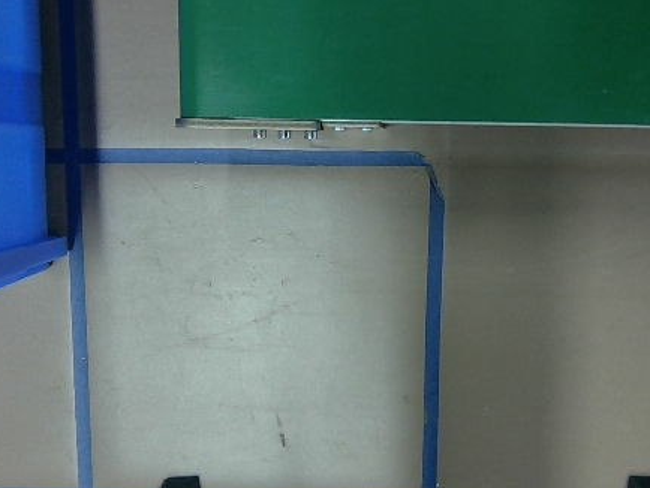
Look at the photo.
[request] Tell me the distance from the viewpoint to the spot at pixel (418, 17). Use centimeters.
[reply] 37.0cm from the camera.
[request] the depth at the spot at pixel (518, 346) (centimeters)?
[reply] The camera is 46.1cm from the spot at pixel (518, 346).
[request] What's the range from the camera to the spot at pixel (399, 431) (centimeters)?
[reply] Roughly 47.5cm from the viewpoint.
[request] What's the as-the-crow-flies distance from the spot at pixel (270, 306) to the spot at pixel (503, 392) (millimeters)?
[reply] My estimate is 169mm.
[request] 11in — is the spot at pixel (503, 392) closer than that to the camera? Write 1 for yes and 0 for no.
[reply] 0
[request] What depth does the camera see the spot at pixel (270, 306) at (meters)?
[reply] Roughly 0.470m from the viewpoint.
